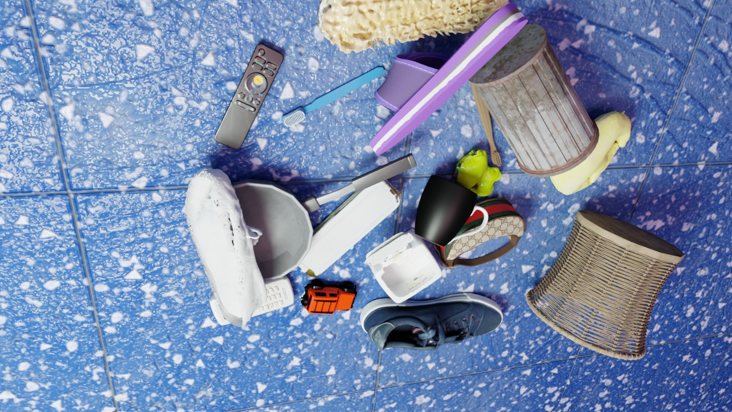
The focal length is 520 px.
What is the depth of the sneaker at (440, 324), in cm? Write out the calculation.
Edge pixels: (361, 325), (502, 317)
Real size across the line of sight ≈ 26.7 cm
Apparent size = √((502 - 361)² + (325 - 317)²) = 141 px
Distance = focal length · real size / apparent size = 520 · 26.7 / 141 = 98.5 cm
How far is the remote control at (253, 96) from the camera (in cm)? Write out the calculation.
Edge pixels: (272, 48), (225, 145)
Real size across the line of sight ≈ 15.0 cm
Apparent size = √((272 - 225)² + (145 - 48)²) = 108 px
Distance = focal length · real size / apparent size = 520 · 15.0 / 108 = 72.2 cm
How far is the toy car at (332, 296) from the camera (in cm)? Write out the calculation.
Edge pixels: (301, 297), (353, 301)
Real size across the line of sight ≈ 9.3 cm
Apparent size = √((353 - 301)² + (301 - 297)²) = 52 px
Distance = focal length · real size / apparent size = 520 · 9.3 / 52 = 93.0 cm
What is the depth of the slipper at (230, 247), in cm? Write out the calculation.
Edge pixels: (203, 169), (254, 311)
Real size across the line of sight ≈ 21.8 cm
Apparent size = √((254 - 203)² + (311 - 169)²) = 151 px
Distance = focal length · real size / apparent size = 520 · 21.8 / 151 = 75.1 cm
